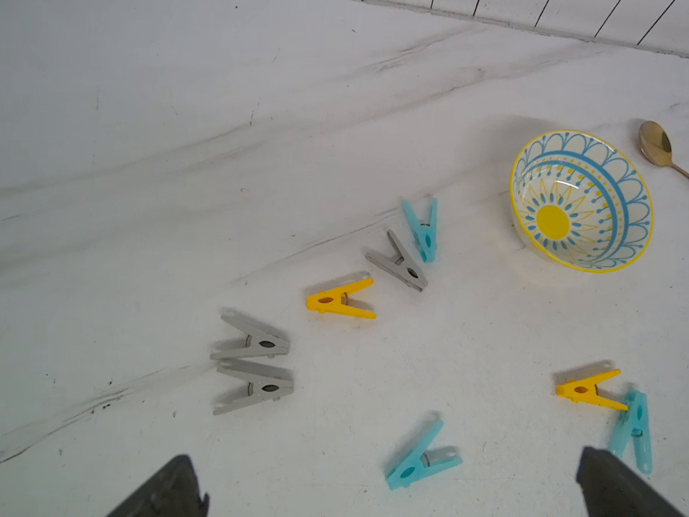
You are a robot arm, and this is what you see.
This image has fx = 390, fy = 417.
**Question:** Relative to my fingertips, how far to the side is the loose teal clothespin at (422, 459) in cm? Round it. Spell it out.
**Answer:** Three centimetres to the right.

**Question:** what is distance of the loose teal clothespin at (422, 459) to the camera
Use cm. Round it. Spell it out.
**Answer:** Twenty-eight centimetres.

